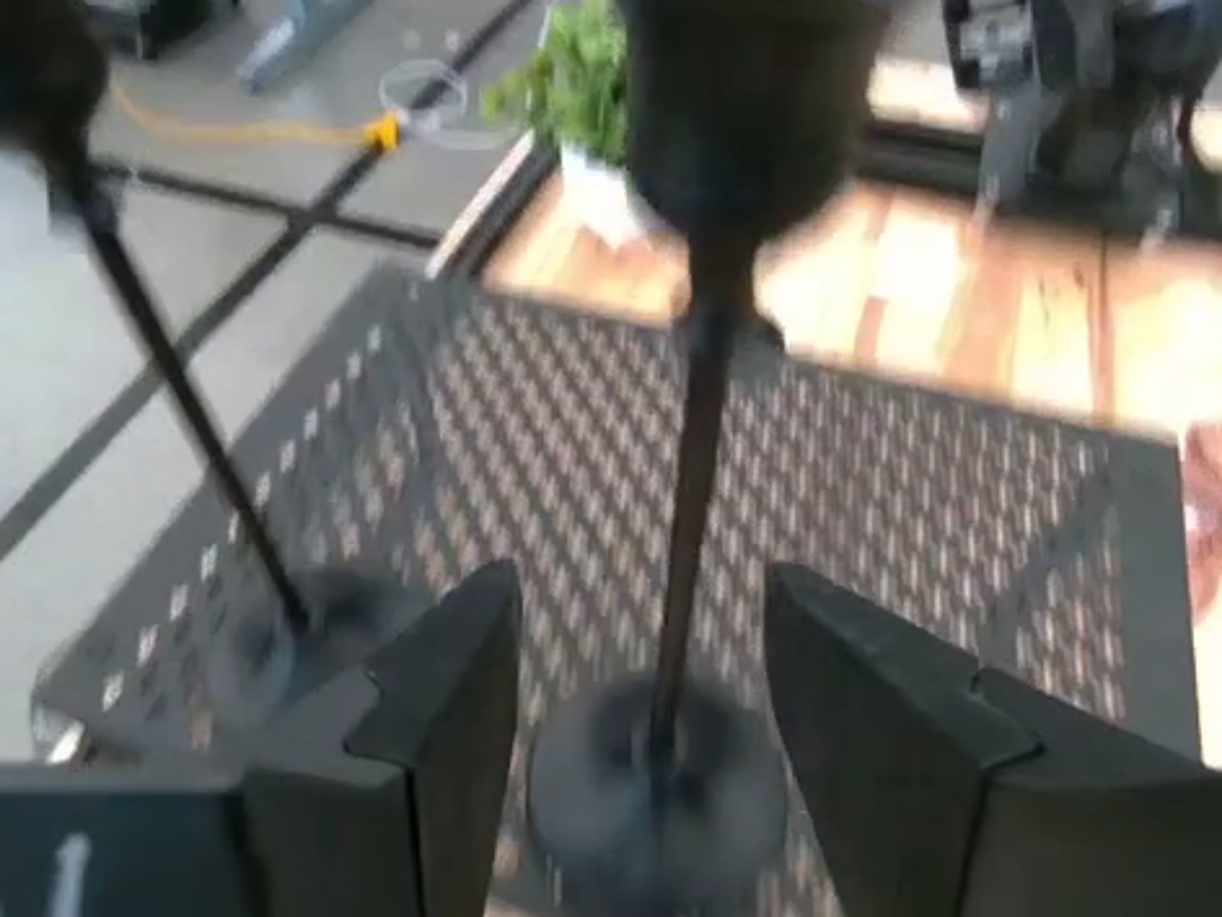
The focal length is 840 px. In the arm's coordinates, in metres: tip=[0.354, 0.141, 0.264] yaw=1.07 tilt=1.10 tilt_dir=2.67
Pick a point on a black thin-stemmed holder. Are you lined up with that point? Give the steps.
Black thin-stemmed holder: pixel (658, 801)
Spot straight below the gripper: (644, 891)
Gap right in the image ≈ 0.005 m
Gap up in the image ≈ 0.019 m
Image right, in the arm's axes = (cos(yaw), sin(yaw)) = (cos(1.07), sin(1.07)) = (0.480, 0.877)
Image up, in the arm's axes = (-sin(yaw), cos(yaw)) = (-0.877, 0.480)
Move = gap right × image right + gap up × image up = 0.005 × (0.480, 0.877) + 0.019 × (-0.877, 0.480) = (-0.014, 0.014) m
Target = tip + move = (0.354, 0.141) + (-0.014, 0.014) = (0.340, 0.155) m
Length of the move = √((-0.014)² + 0.014²) = 0.01980 m
Lined up (within 0.02 m)? 0.01980 < 0.02, so yes
